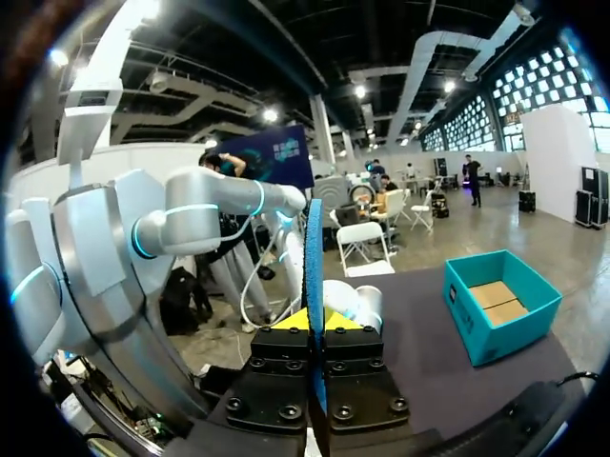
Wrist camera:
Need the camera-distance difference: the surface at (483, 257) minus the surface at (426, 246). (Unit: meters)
-2.35
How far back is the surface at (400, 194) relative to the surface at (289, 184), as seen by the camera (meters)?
0.90
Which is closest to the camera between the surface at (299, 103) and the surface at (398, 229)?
surface at (398, 229)
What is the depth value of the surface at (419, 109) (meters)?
5.71
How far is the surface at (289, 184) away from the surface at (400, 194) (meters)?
1.75
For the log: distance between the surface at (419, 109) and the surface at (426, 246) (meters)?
5.98
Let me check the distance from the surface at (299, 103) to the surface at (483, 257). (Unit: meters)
6.72
